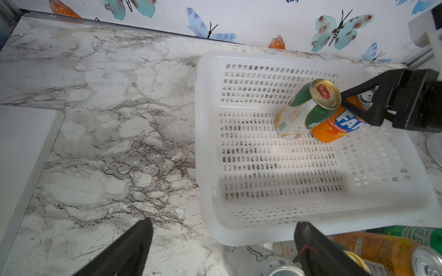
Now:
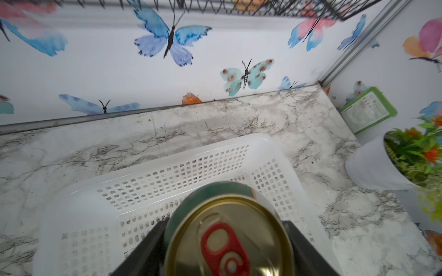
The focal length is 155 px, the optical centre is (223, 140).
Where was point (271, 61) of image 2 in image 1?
[370, 17]
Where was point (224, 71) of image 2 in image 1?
[321, 18]
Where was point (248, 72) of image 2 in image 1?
[341, 26]
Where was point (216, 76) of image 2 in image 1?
[310, 23]
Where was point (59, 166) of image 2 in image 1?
[177, 62]
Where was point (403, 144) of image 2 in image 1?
out of view
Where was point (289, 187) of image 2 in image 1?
hidden
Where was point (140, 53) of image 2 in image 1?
out of view
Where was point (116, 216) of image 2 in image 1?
[217, 106]
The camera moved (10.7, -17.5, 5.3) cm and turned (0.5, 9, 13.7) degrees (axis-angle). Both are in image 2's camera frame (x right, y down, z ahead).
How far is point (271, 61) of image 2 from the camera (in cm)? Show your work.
Same point in image 1: (370, 17)
Lens distortion: small, but non-square pixels can throw off triangulation
Depth ≈ 39.6 cm
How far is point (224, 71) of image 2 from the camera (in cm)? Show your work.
Same point in image 1: (321, 18)
Lens distortion: small, but non-square pixels can throw off triangulation
Depth ≈ 37.2 cm
